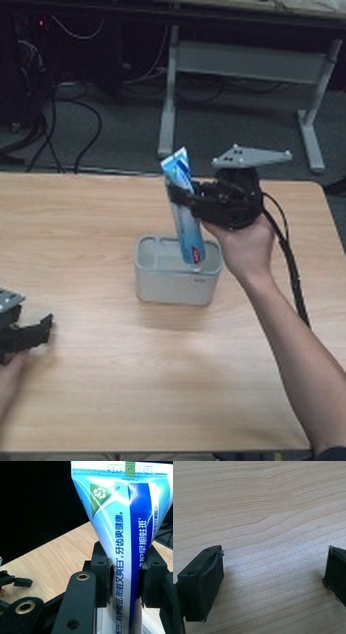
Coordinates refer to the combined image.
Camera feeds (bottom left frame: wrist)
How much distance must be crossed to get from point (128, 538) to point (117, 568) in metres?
0.02

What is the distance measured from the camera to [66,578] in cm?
42.5

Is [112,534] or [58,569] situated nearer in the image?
[112,534]

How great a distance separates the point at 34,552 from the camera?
1.754ft

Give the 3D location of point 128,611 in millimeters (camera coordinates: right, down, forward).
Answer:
(23, 36, 85)

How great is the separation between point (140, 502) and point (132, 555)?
0.03 metres

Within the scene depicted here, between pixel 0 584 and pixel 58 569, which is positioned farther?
pixel 58 569

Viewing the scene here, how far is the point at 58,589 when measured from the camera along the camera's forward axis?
1.329 feet

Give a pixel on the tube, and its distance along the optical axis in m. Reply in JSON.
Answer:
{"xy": [129, 529], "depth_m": 0.073}

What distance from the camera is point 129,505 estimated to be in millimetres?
70

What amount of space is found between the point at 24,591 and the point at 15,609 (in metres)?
0.40

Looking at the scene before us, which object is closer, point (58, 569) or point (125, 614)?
point (125, 614)

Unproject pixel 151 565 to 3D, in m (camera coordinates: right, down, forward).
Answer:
(0.030, 0.008, 0.069)

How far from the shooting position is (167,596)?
0.206 ft

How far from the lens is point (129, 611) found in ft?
0.28

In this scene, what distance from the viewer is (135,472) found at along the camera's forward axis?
0.07m

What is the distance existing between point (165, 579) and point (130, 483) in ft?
0.15

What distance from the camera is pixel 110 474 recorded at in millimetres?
71
